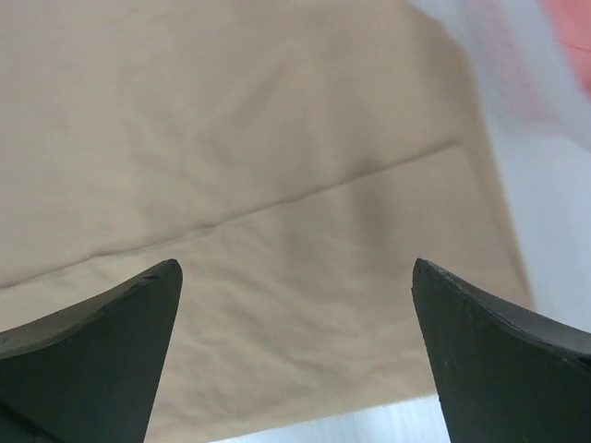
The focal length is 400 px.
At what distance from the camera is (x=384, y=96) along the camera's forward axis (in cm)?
25.4

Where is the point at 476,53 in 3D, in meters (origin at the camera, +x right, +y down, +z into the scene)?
(0.115, -0.107, 0.250)

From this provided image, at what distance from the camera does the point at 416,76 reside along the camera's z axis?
0.25m

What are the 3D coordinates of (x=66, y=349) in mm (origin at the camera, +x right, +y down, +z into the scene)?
(-45, 25, 78)

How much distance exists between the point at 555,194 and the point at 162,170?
0.25 m

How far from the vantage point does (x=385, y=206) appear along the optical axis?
0.25 meters

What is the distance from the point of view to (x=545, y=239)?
23.7 centimetres

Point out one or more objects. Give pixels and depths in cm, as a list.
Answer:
- cloth (186, 138): 26.2 cm

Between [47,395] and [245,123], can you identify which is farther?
[245,123]

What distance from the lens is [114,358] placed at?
0.10 metres

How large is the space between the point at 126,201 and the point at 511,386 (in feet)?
0.80

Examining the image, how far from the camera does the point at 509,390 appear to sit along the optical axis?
3.20 inches

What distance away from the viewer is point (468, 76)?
250mm

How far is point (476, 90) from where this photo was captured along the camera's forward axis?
0.817 feet

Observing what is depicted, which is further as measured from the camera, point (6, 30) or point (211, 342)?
point (6, 30)

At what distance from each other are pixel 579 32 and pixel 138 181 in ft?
0.90

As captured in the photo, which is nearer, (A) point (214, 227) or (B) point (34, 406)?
(B) point (34, 406)
